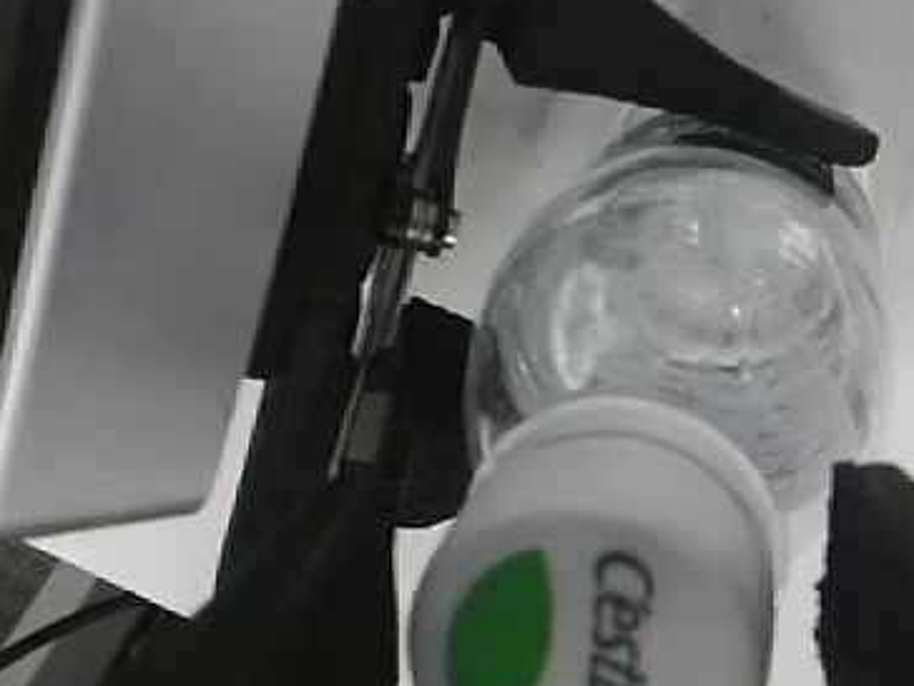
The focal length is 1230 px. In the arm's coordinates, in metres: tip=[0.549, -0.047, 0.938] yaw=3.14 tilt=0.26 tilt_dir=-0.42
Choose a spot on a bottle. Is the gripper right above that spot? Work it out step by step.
Bottle: at (676, 373)
Going straight down, the gripper lands at: (611, 564)
Offset right in the picture ≈ -0.001 m
Offset up in the picture ≈ 0.005 m
Picture right, in the arm's axes = (cos(yaw), sin(yaw)) = (cos(3.14), sin(3.14)) = (-1.000, 0.002)
Picture up, in the arm's axes = (-sin(yaw), cos(yaw)) = (-0.002, -1.000)
Move = offset right × picture right + offset up × picture up = -0.001 × (-1.000, 0.002) + 0.005 × (-0.002, -1.000) = (0.001, -0.005) m
New position = tip + move = (0.549, -0.047) + (0.001, -0.005) = (0.550, -0.052) m
Distance to move = √(0.001² + (-0.005)²) = 0.005 m
Lined up (within 0.02 m)? 0.005 < 0.02, so yes
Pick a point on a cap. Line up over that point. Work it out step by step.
Cap: at (593, 619)
Going straight down, the gripper lands at: (611, 564)
Offset right in the picture ≈ 0.003 m
Offset up in the picture ≈ 0.007 m, after correcting for the viewing angle (in raw pixels, the point is below the landing spot)
Picture right, in the arm's axes = (cos(yaw), sin(yaw)) = (cos(3.14), sin(3.14)) = (-1.000, 0.002)
Picture up, in the arm's axes = (-sin(yaw), cos(yaw)) = (-0.002, -1.000)
Move = offset right × picture right + offset up × picture up = 0.003 × (-1.000, 0.002) + 0.007 × (-0.002, -1.000) = (-0.003, -0.007) m
New position = tip + move = (0.549, -0.047) + (-0.003, -0.007) = (0.546, -0.054) m
Distance to move = √((-0.003)² + (-0.007)²) = 0.008 m
Lined up to begin with (within 0.02 m)? 0.008 < 0.02, so yes
